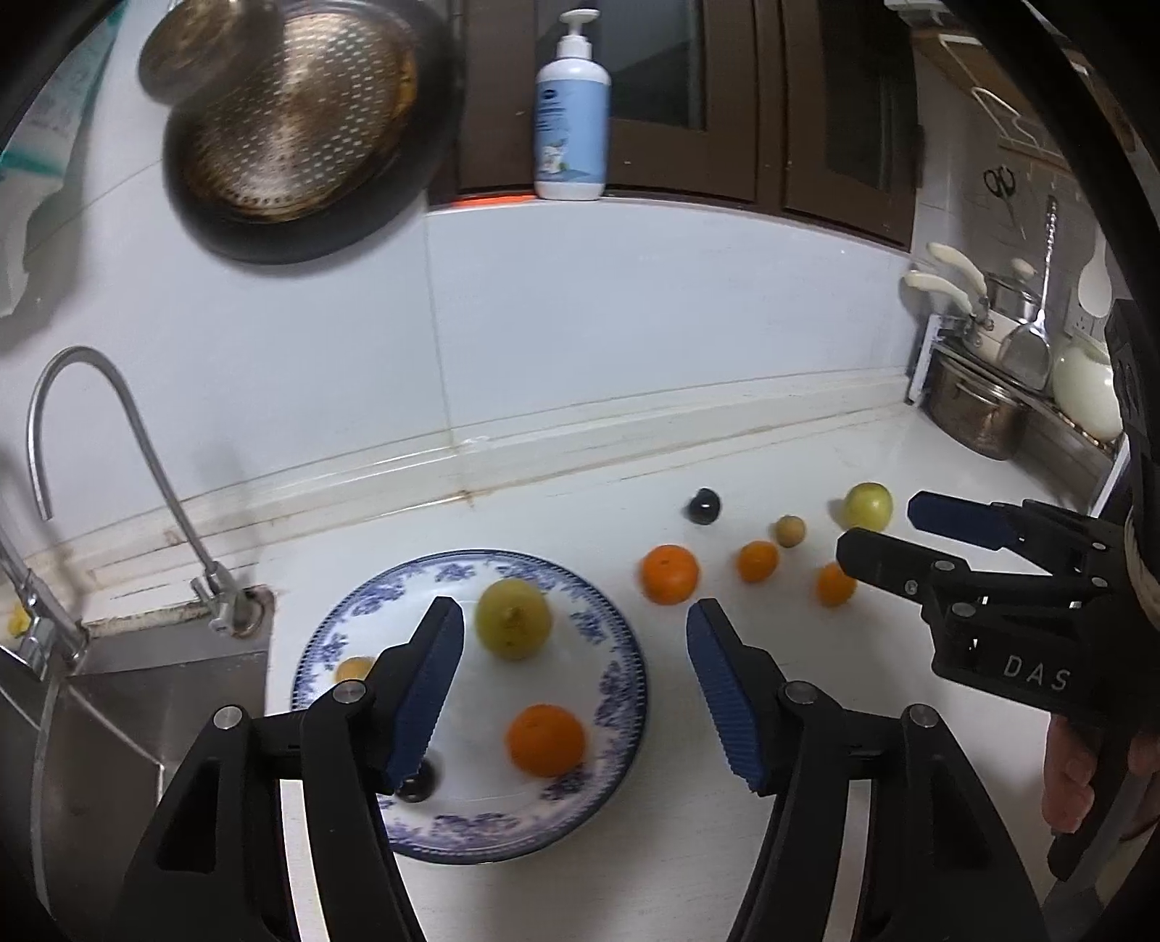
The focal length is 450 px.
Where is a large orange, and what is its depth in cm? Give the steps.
Position in the image: (670, 570)
Endpoints: (639, 574), (699, 574)
Span in the image = 699 - 639 = 60 px
Physical span: about 4.0 cm
Distance = focal length * physical span / span in the image = 450 * 4.0 / 60 = 30.0 cm
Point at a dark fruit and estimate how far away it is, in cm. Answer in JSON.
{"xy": [702, 508], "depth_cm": 35.3}
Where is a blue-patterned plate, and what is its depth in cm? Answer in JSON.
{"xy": [485, 812], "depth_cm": 17.8}
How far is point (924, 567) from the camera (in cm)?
10.3
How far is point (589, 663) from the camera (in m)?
0.254
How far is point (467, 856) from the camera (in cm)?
15.3
